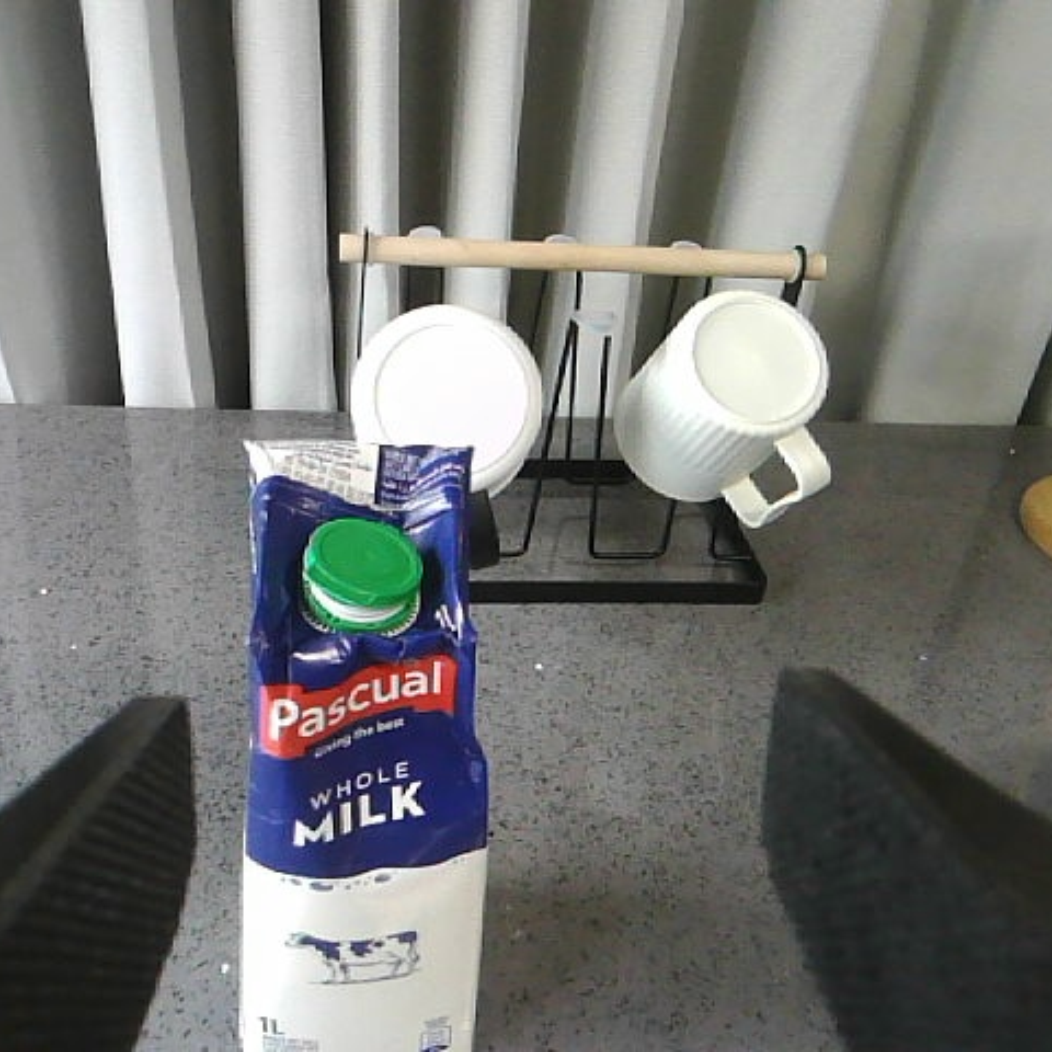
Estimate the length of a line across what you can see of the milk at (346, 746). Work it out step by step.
Actual span: about 6.1 cm
Endpoints: (251, 745), (481, 748)
Span in pixels = sqrt((481 - 251)^2 + (748 - 745)^2) = 230 px
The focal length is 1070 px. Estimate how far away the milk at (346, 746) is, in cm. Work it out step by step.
Depth = focal length * actual span / span in pixels = 1070 * 6.1 / 230 = 28.4 cm
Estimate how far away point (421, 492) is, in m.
0.302
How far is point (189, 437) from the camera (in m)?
0.683
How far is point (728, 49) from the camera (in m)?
0.659
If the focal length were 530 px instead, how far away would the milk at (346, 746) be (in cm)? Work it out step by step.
Depth = focal length * actual span / span in pixels = 530 * 6.1 / 230 = 14.1 cm
